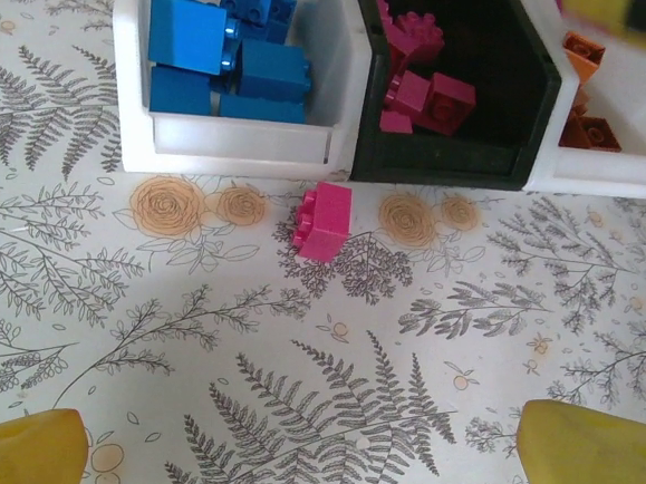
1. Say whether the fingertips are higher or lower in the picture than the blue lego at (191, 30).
Lower.
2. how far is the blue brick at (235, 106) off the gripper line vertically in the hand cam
Up by 4.8 centimetres.
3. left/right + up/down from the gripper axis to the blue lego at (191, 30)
Left by 5.5 centimetres and up by 8.5 centimetres.
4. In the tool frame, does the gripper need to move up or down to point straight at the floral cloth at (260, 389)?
Down.
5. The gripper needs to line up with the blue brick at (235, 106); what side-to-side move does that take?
Left by 3.4 centimetres.
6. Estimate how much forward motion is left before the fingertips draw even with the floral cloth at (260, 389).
Roughly 9.5 centimetres.
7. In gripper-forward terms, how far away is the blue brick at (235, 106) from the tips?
Roughly 18.3 centimetres.
